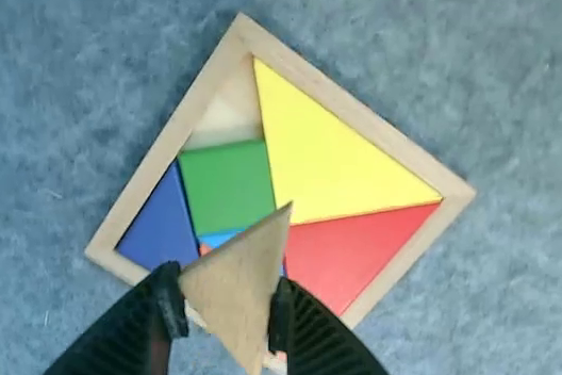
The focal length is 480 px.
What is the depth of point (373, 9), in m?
0.183
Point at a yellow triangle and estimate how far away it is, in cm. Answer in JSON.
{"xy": [334, 175], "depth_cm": 19.5}
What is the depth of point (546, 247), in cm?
21.5
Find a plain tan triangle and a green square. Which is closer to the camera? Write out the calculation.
Plain tan triangle: pixel (230, 284), depth ≈ 11.8 cm
Green square: pixel (228, 181), depth ≈ 19.6 cm
Depths: 11.8 < 19.6
Closer to the camera: plain tan triangle
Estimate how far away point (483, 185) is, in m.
0.205
